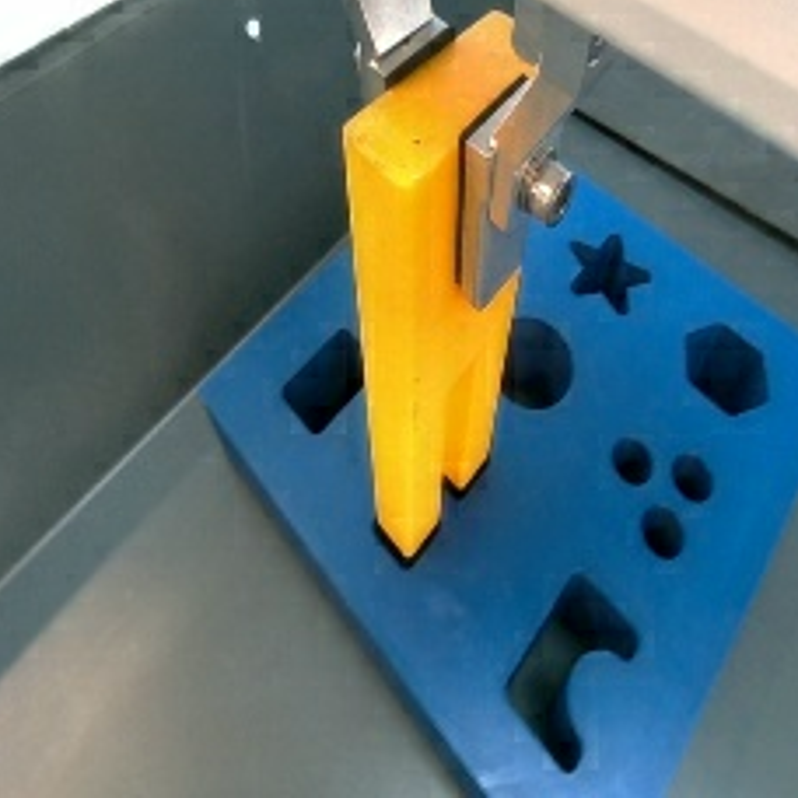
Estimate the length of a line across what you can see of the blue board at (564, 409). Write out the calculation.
Real size ≈ 22.7 cm
Endpoints: (382, 660), (680, 250)
Size in pixels = √((680 − 382)² + (660 − 250)²) = 507 px
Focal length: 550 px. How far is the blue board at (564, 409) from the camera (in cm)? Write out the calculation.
Depth = focal length × real size ÷ size in pixels = 550 × 22.7 ÷ 507 = 24.6 cm
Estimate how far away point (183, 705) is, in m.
0.246
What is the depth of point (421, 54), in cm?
12.6
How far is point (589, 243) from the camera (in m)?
0.308
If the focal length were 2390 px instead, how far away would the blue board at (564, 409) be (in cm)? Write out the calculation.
Depth = focal length × real size ÷ size in pixels = 2390 × 22.7 ÷ 507 = 107.0 cm
